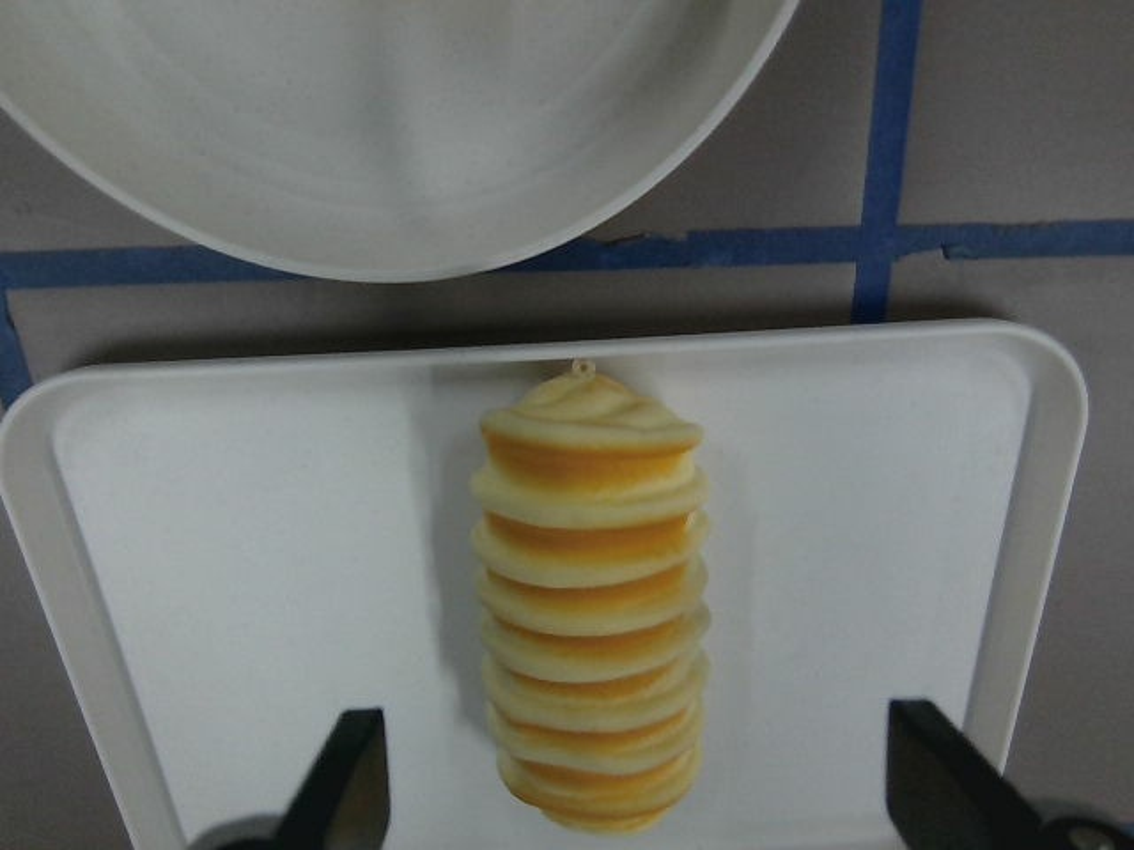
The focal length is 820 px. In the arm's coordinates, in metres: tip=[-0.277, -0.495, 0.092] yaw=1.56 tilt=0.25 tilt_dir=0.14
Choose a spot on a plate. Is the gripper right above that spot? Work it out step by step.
Plate: pixel (357, 140)
Spot straight below the gripper: (608, 578)
Error right in the image ≈ -0.058 m
Error up in the image ≈ 0.105 m
Image right, in the arm's axes = (cos(yaw), sin(yaw)) = (cos(1.56), sin(1.56)) = (0.011, 1.000)
Image up, in the arm's axes = (-sin(yaw), cos(yaw)) = (-1.000, 0.011)
Move = error right × image right + error up × image up = -0.058 × (0.011, 1.000) + 0.105 × (-1.000, 0.011) = (-0.106, -0.057) m
New position = tip + move = (-0.277, -0.495) + (-0.106, -0.057) = (-0.383, -0.552) m
Distance to move = √((-0.106)² + (-0.057)²) = 0.120 m
Lined up (within 0.02 m)? 0.120 ≥ 0.02, so no
